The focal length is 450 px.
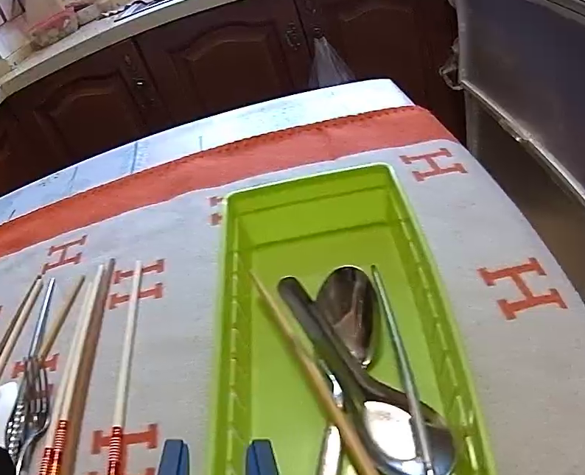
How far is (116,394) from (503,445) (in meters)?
0.232

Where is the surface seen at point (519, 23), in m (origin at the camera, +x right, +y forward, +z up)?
(0.428, 0.693, 0.414)

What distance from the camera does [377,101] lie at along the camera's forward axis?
1.639 feet

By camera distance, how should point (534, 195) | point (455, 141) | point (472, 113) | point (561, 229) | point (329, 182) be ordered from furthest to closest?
1. point (472, 113)
2. point (534, 195)
3. point (561, 229)
4. point (455, 141)
5. point (329, 182)

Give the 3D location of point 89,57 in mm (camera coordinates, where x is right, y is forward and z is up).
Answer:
(-441, 918, 442)

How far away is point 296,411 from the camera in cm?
22.7

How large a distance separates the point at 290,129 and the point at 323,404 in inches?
12.77

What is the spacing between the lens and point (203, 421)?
234mm

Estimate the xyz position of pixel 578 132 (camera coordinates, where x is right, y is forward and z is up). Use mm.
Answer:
(470, 622, 196)

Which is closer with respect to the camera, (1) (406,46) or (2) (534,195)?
(2) (534,195)

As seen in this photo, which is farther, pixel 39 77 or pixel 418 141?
pixel 39 77

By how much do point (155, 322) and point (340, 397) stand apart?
0.148 meters

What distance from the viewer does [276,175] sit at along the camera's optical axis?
1.344 feet

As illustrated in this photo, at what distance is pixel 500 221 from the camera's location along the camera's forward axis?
0.312 m

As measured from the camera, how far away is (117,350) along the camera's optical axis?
0.943 ft

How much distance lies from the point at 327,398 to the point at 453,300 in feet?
0.346

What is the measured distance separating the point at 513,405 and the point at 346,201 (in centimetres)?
17.6

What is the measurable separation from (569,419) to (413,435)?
9.1cm

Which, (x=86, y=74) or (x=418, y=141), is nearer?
(x=418, y=141)

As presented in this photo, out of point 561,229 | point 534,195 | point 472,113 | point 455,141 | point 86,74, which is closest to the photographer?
point 455,141

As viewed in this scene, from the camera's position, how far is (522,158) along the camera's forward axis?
2.835ft

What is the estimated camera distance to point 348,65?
1.030m

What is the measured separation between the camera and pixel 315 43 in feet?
3.244
